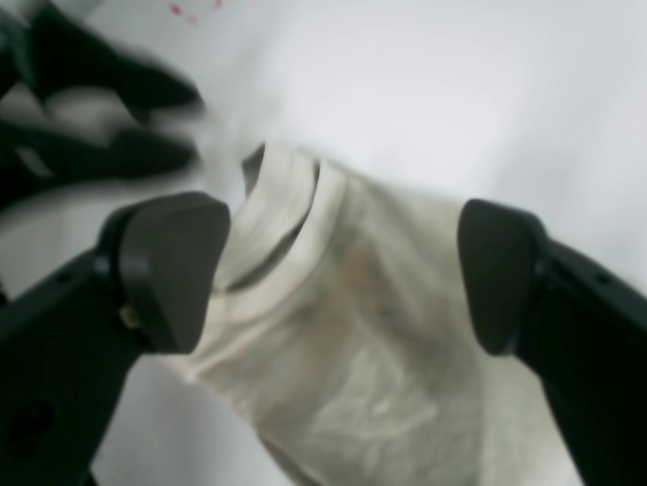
Euclidean distance the T-shirt located at (360,377) to the spot at pixel (265,418) (cm) ... 7.2
the spot at pixel (221,379) → the spot at pixel (294,329) length (cm) ... 6.4
3D dist the spot at pixel (263,452) to the spot at pixel (432,341) (cm) ... 13.8
